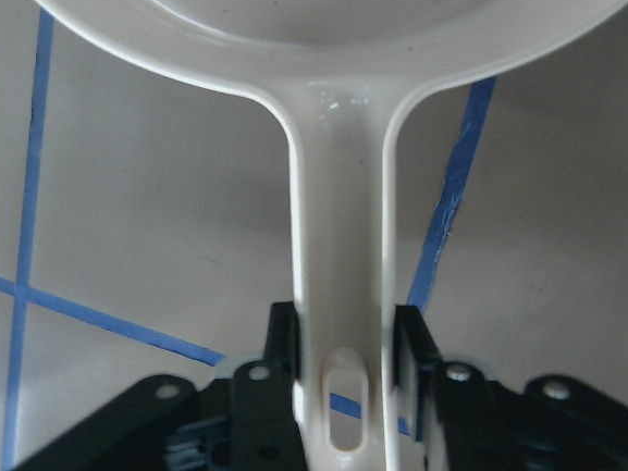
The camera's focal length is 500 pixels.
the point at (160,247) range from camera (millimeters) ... 281
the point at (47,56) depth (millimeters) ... 275
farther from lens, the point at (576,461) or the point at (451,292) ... point at (451,292)
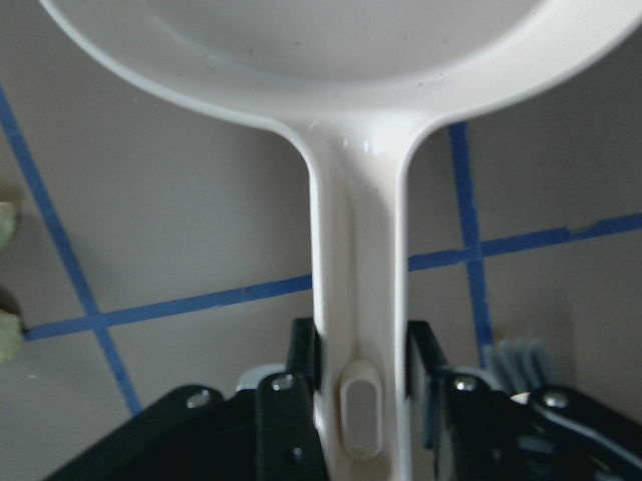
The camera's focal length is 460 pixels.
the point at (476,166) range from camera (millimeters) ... 256
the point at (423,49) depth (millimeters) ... 182
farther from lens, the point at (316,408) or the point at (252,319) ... point at (252,319)
